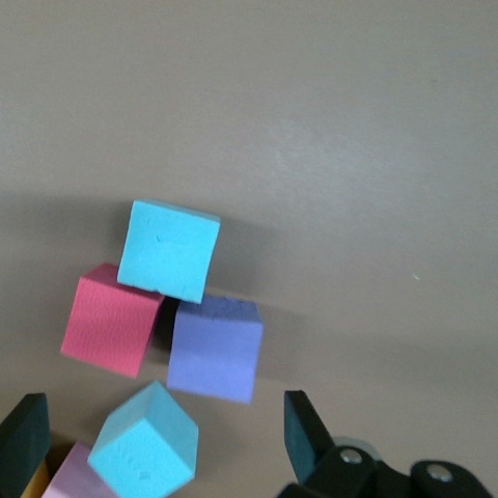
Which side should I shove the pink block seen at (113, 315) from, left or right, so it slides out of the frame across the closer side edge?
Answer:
right
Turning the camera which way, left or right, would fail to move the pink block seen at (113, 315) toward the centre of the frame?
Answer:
right
